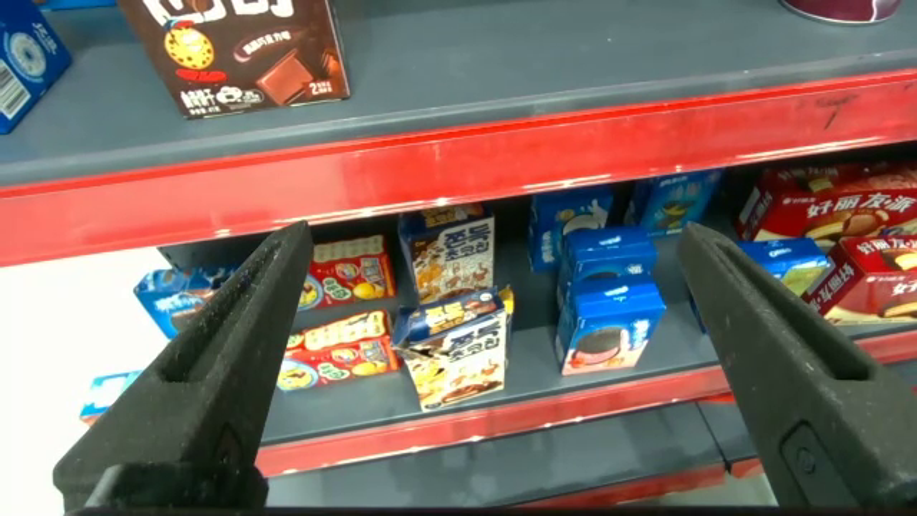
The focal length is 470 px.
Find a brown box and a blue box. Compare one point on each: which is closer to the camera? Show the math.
Brown box: pixel (244, 55), depth ≈ 21.8 cm
Blue box: pixel (570, 209), depth ≈ 57.8 cm
Comparison: 21.8 < 57.8
Answer: brown box
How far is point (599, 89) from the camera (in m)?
0.243
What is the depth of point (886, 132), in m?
0.268
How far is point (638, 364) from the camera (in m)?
0.551
